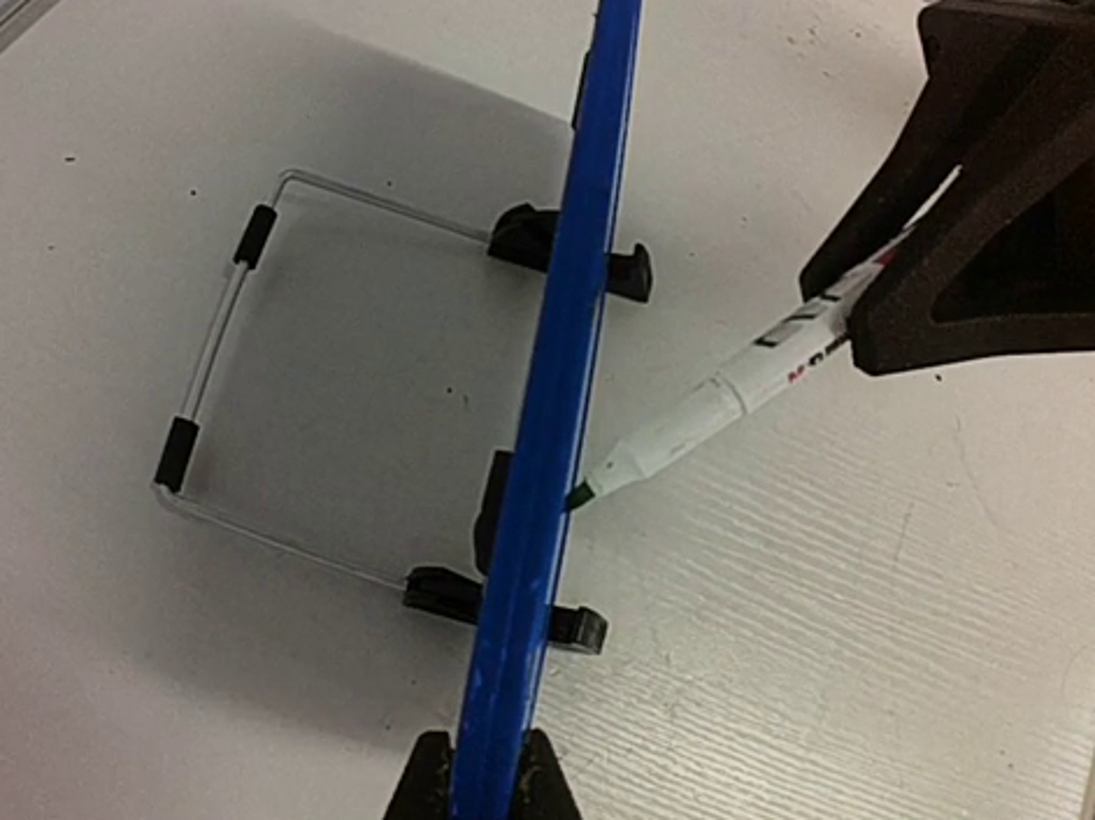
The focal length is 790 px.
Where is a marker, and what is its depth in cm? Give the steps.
Location: (800, 344)
Endpoints: (725, 360), (759, 407)
Size in the image = sqrt((759 - 725)^2 + (407 - 360)^2) = 58 px
Actual size: about 1.0 cm
Depth = focal length * actual size / size in the image = 790 * 1.0 / 58 = 13.6 cm
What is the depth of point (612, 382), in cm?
33.3
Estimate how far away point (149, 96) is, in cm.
37.2
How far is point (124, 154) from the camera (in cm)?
35.3
